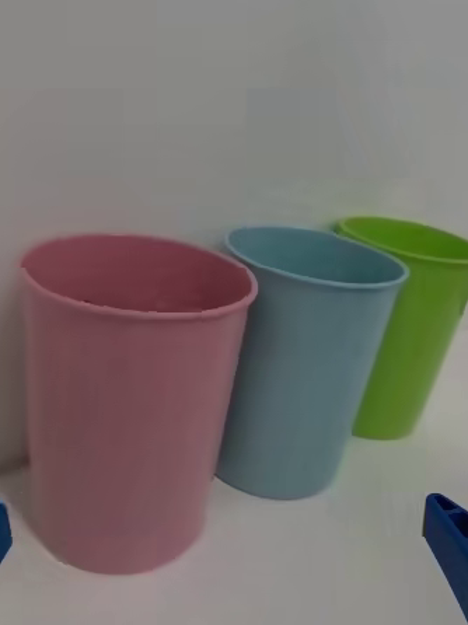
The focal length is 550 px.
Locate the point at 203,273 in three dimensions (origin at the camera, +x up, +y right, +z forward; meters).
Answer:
(0.031, -0.025, 0.455)

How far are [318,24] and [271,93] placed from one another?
7.4 cm

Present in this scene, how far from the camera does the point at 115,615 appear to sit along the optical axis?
0.376 m

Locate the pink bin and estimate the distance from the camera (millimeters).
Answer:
[131,400], 345 millimeters

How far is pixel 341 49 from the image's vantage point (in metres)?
0.547

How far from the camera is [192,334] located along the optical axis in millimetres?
337

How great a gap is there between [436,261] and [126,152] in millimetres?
312

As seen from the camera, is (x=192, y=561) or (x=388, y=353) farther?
(x=388, y=353)

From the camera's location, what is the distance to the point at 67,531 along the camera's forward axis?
1.291ft

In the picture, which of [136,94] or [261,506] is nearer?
[136,94]

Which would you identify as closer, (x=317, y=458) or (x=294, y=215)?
(x=317, y=458)

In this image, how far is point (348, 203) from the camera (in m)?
0.650

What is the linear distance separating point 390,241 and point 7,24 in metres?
0.473

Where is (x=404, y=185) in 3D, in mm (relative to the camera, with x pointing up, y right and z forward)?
(156, 211, 702)

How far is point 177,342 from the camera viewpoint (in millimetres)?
335

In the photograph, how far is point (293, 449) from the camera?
494 mm

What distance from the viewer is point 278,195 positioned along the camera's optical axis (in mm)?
576

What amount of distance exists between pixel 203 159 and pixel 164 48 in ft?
0.311
